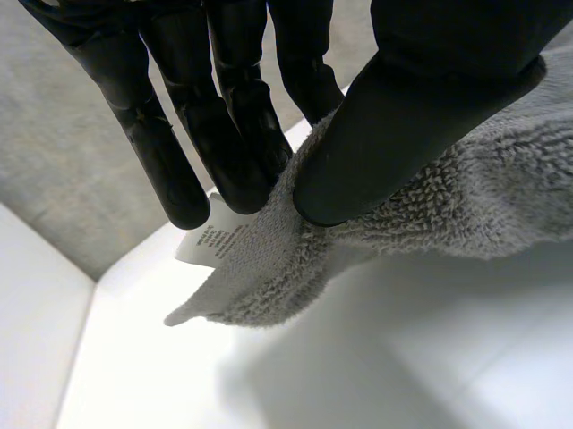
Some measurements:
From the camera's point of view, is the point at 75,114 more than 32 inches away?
No
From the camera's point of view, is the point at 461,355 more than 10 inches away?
No
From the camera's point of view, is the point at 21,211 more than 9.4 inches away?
Yes
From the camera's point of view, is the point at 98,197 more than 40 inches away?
No
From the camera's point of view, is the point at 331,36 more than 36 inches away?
No
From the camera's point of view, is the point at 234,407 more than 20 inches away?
No
